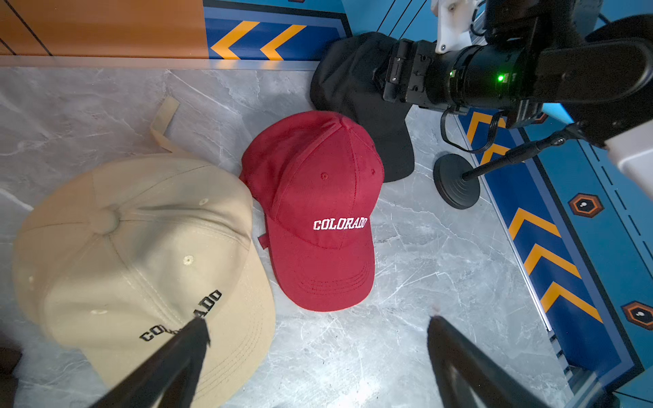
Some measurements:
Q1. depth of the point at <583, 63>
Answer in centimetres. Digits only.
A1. 15

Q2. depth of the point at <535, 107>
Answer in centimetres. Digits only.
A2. 19

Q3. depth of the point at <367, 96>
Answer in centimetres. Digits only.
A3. 37

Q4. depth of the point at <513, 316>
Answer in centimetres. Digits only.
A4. 45

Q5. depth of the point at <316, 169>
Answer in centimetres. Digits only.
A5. 26

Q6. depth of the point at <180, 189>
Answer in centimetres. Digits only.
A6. 19

